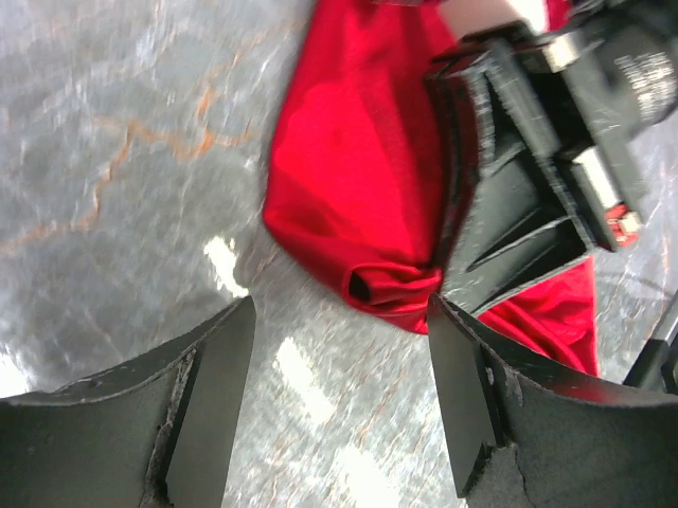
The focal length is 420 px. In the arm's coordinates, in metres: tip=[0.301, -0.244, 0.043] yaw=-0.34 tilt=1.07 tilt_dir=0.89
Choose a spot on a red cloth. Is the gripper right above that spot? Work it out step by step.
Red cloth: pixel (354, 195)
Going straight down, the gripper lands at: (300, 305)
Error right in the picture ≈ 0.024 m
Error up in the picture ≈ 0.049 m
Picture right, in the arm's axes = (cos(yaw), sin(yaw)) = (cos(-0.34), sin(-0.34)) = (0.943, -0.333)
Picture up, in the arm's axes = (-sin(yaw), cos(yaw)) = (0.333, 0.943)
Move = error right · picture right + error up · picture up = 0.024 · (0.943, -0.333) + 0.049 · (0.333, 0.943) = (0.039, 0.038) m
Goal = tip + move = (0.301, -0.244) + (0.039, 0.038) = (0.340, -0.206) m
Length of the move = √(0.039² + 0.038²) = 0.054 m
Lined up (within 0.02 m)? 0.054 ≥ 0.02, so no
